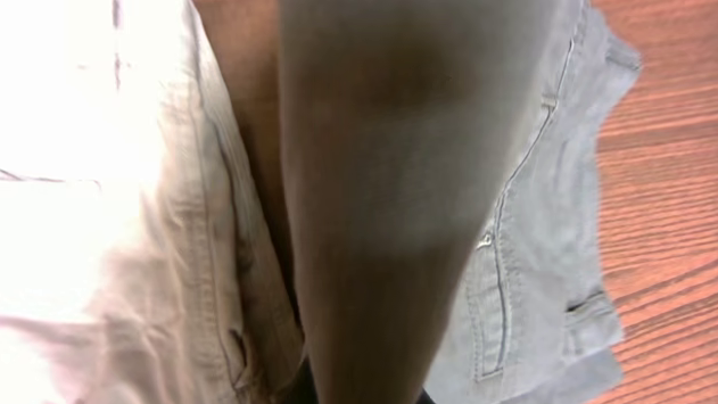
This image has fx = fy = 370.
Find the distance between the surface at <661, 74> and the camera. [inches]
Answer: 10.5
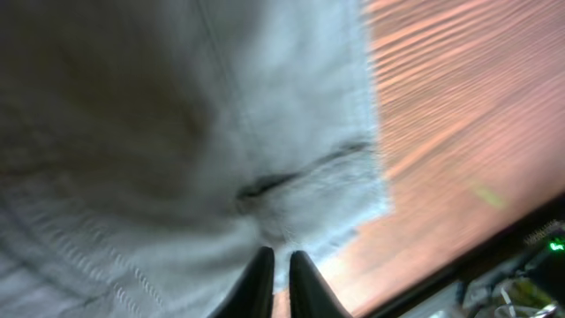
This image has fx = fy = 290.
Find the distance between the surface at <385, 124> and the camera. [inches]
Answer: 6.1
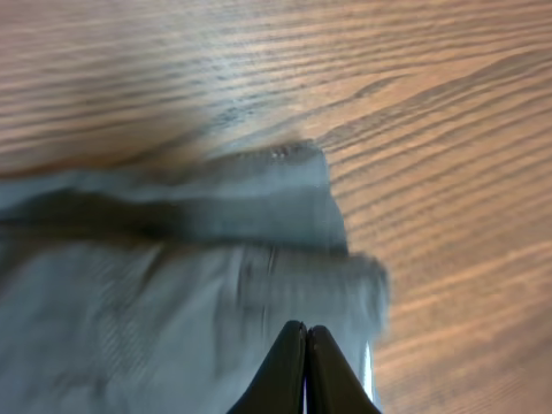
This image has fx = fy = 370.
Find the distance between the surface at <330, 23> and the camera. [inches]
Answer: 6.9
